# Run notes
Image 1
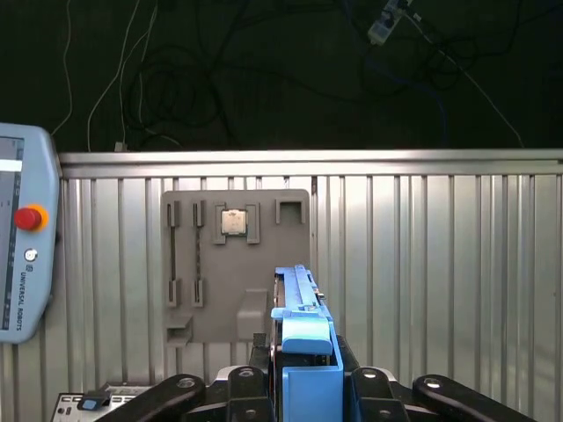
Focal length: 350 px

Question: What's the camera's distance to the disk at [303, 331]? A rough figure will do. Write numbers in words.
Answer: Five inches.

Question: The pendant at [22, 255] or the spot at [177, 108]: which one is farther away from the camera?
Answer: The spot at [177, 108].

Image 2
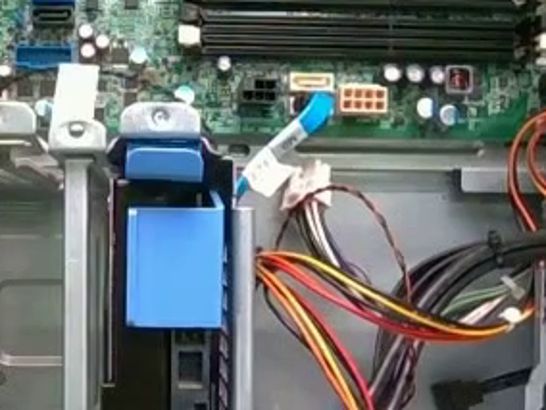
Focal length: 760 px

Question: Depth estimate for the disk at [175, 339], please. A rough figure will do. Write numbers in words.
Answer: Seven inches.

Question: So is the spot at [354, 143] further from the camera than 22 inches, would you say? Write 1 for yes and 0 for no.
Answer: 0

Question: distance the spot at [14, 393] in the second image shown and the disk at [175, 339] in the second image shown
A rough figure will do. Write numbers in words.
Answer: Seven inches.

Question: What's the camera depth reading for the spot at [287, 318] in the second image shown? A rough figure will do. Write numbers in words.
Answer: Ten inches.

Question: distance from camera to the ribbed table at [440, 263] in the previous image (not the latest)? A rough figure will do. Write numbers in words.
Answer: Twenty inches.

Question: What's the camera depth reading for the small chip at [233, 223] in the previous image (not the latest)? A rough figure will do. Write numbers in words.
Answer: Nineteen inches.

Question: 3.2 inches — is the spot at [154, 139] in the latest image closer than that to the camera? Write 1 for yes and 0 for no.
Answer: 0

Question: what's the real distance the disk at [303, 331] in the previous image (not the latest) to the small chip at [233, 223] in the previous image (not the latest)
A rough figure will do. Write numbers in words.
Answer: Fourteen inches.

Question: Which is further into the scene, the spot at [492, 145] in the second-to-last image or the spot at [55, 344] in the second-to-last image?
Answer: The spot at [492, 145] in the second-to-last image.

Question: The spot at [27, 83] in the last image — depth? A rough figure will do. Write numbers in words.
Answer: Twelve inches.

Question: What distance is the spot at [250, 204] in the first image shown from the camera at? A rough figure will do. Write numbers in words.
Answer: Nineteen inches.

